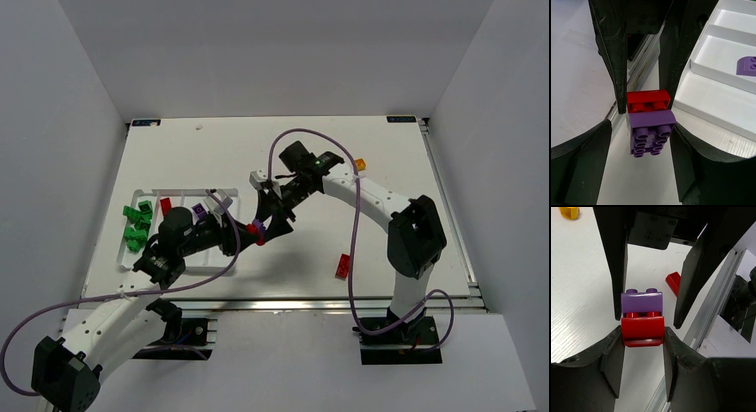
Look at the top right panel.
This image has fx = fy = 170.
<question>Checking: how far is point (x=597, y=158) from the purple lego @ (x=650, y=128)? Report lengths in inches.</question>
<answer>1.6 inches</answer>
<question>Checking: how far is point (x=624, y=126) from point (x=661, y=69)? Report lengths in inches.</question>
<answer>8.9 inches</answer>
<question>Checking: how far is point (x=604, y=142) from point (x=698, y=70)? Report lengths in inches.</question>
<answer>10.5 inches</answer>
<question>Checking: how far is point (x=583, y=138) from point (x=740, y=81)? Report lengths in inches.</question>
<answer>11.4 inches</answer>
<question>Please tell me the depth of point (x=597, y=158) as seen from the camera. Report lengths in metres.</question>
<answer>0.110 metres</answer>
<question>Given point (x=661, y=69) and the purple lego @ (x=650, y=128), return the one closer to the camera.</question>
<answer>The purple lego @ (x=650, y=128)</answer>
